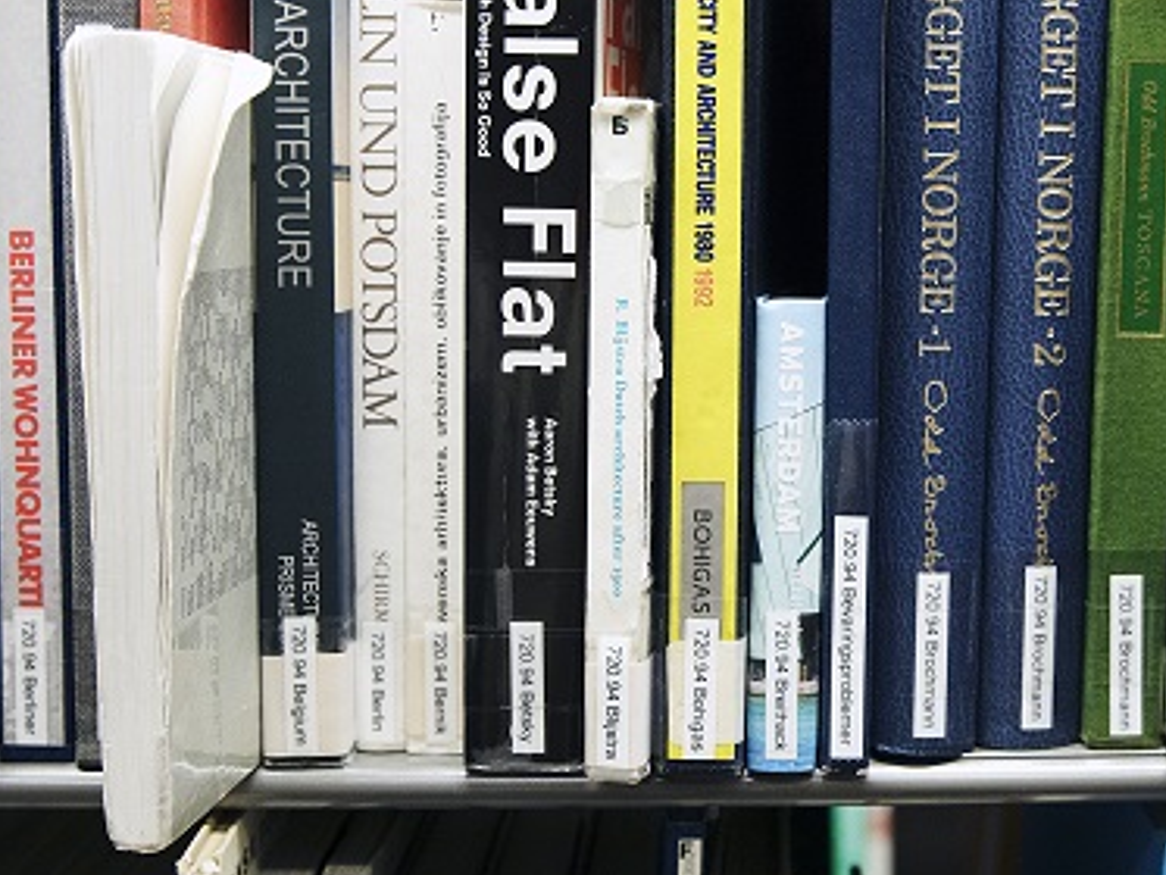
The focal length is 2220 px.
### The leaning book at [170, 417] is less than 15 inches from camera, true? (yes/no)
no

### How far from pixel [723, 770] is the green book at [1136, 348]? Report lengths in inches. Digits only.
6.5

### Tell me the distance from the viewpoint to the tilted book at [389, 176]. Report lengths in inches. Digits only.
24.4

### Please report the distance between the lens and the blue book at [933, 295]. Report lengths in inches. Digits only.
24.5

